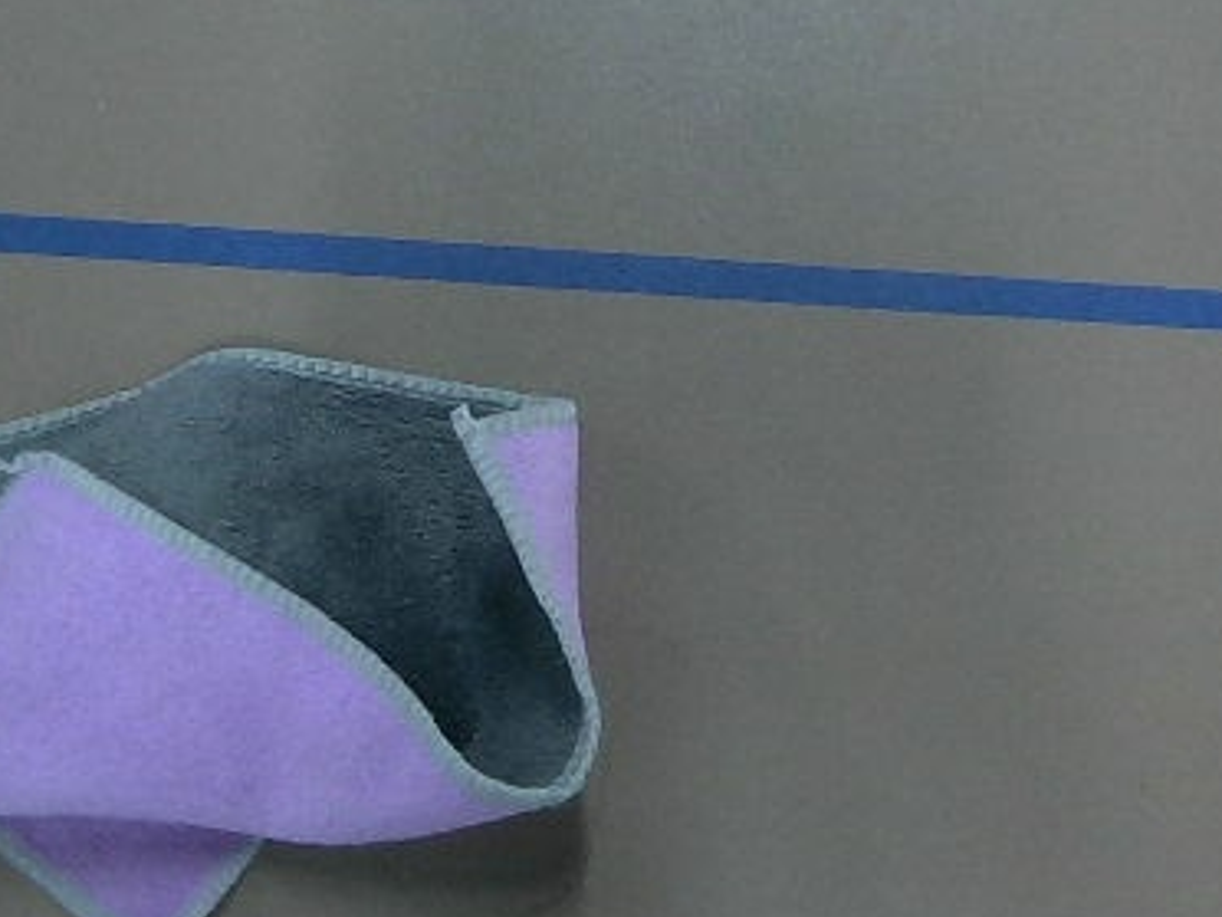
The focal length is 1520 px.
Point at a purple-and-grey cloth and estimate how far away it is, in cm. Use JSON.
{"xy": [205, 612], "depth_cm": 32.9}
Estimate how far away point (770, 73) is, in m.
0.394
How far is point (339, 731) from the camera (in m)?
0.328
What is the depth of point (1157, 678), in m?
0.368
